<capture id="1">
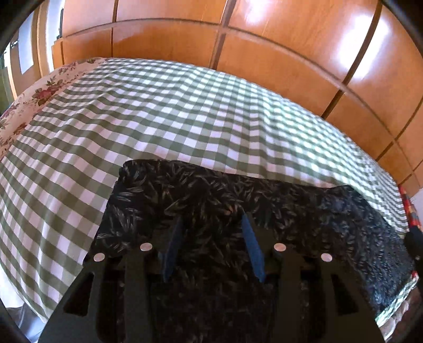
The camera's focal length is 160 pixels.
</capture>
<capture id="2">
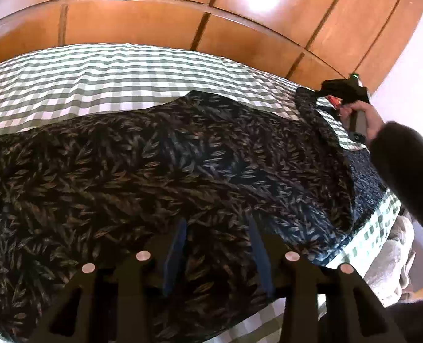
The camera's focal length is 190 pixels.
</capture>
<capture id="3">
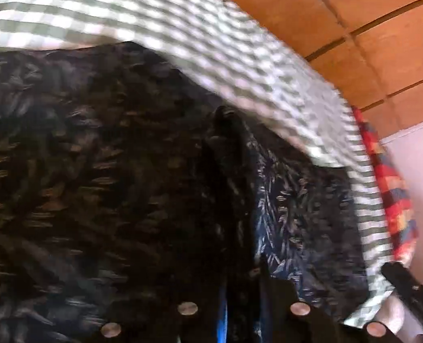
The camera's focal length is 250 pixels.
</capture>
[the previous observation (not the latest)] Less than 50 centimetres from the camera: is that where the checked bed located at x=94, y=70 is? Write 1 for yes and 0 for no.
1
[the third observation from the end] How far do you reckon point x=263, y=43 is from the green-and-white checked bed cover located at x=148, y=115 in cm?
36.1 centimetres
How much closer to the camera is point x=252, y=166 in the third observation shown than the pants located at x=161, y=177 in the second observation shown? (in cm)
2.7 centimetres
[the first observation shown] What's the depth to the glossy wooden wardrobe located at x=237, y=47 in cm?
33.4 centimetres
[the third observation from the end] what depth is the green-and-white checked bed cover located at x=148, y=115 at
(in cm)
21.4 centimetres
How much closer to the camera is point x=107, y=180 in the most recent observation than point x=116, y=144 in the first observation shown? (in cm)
4.2 centimetres
